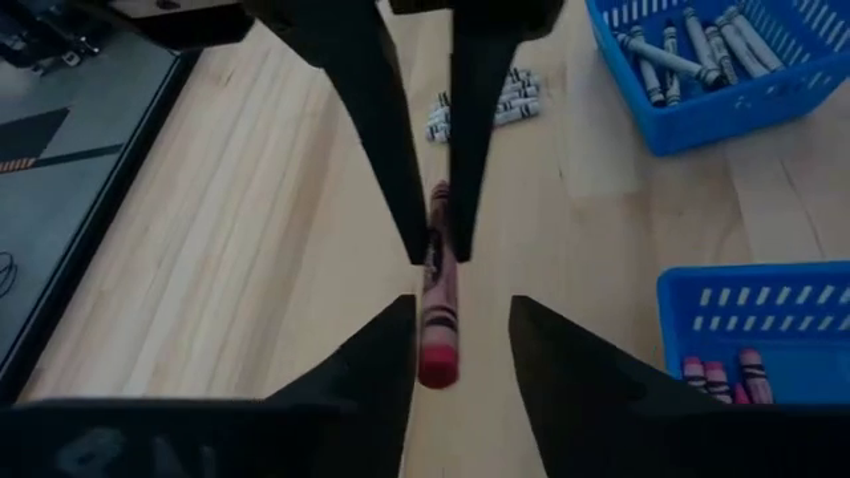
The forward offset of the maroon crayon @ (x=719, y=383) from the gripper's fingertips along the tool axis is 6.8 cm.
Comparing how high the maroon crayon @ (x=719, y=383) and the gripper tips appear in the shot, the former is lower.
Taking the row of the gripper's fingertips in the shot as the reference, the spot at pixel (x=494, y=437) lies below it.
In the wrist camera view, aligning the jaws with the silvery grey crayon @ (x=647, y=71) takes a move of 13.9 cm right and 6.6 cm up.
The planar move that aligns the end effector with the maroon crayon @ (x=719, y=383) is 12.5 cm right and 7.3 cm down.
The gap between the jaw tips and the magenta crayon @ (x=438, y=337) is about 3.0 cm.
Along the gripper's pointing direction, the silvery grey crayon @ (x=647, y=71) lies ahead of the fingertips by 21.8 cm.
